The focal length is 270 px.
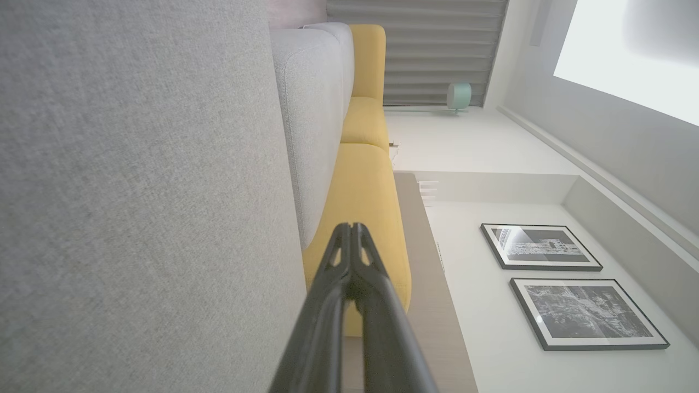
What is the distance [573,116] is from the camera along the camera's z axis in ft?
7.998

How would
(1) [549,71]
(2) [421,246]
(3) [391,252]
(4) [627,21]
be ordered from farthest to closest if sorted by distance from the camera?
1. (1) [549,71]
2. (4) [627,21]
3. (2) [421,246]
4. (3) [391,252]

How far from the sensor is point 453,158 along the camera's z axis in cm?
227.1

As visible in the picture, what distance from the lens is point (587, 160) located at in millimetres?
2200

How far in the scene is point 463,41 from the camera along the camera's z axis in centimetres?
331.4

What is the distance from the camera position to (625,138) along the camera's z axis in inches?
75.47

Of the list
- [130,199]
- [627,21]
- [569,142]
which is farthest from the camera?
[569,142]

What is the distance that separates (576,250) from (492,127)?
66.79 inches

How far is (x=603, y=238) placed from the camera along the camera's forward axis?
1.745m

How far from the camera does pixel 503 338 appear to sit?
120.5 cm

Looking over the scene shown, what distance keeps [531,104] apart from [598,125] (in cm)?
101.2

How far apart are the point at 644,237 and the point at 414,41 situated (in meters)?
2.991

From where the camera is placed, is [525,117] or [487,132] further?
[525,117]

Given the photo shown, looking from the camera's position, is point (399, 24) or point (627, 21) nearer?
point (627, 21)

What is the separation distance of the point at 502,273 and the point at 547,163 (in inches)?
48.78

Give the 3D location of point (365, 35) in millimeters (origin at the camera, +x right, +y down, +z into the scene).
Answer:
(153, -1544, 2617)

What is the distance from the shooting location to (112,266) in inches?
5.14

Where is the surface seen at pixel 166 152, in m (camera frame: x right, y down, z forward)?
(-0.113, -0.027, 0.164)

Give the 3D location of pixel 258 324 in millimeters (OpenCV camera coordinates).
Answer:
(-103, 145, 295)

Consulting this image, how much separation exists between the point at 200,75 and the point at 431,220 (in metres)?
1.948

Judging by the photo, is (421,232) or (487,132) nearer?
(421,232)

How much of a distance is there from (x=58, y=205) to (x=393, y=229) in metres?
0.976

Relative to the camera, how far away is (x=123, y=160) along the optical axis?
13.6cm
